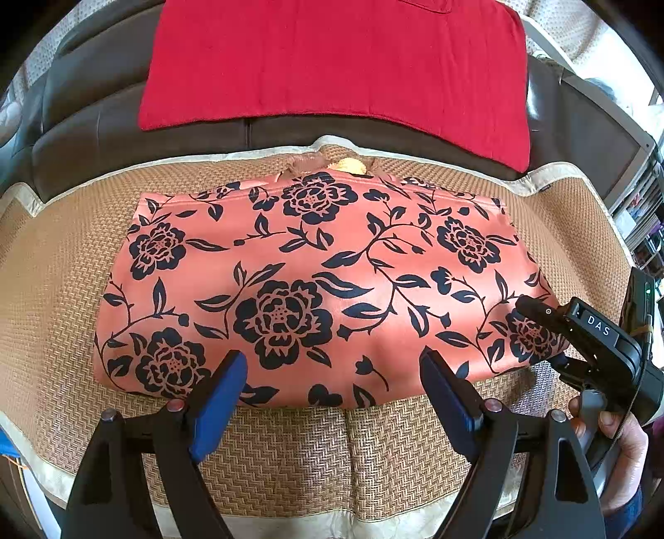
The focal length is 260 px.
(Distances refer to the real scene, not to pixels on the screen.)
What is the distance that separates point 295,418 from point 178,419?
0.13m

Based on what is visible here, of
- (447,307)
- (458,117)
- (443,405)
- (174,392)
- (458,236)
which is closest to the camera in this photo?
(443,405)

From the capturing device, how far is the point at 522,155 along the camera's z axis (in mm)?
412

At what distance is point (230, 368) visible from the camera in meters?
0.10

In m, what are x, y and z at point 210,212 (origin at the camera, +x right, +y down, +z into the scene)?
(-0.129, -0.075, 0.250)

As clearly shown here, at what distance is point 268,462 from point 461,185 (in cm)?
45.9

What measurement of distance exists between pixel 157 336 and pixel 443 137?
1.737 feet

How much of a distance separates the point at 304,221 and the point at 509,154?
1.688 ft

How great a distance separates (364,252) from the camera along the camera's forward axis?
0.693 ft

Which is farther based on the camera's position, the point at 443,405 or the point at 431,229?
the point at 431,229

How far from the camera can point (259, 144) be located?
1.329 ft

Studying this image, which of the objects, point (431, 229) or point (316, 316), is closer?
point (316, 316)

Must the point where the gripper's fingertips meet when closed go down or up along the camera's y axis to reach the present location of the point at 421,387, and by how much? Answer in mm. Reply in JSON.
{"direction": "down", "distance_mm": 40}

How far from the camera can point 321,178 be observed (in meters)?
0.25

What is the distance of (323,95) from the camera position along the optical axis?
34.8 cm

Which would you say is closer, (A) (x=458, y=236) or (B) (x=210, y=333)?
(B) (x=210, y=333)

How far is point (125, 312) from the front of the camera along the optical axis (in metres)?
0.17

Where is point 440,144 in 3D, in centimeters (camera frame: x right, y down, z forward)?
(21.4, -26.5, 40.9)

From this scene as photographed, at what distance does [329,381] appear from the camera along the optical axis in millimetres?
161

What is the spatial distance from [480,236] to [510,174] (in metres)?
0.38

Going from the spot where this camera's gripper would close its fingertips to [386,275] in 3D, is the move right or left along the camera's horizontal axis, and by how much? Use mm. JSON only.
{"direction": "right", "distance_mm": 46}

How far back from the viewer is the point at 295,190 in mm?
255

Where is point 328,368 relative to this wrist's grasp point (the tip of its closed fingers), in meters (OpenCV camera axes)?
(0.000, 0.023, 0.035)

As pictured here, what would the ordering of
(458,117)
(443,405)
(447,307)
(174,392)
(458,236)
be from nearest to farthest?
(443,405), (174,392), (447,307), (458,236), (458,117)

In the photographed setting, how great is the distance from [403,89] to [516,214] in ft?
1.01

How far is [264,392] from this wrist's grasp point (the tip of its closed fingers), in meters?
0.07

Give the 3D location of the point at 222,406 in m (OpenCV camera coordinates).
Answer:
(-0.040, 0.046, 0.082)
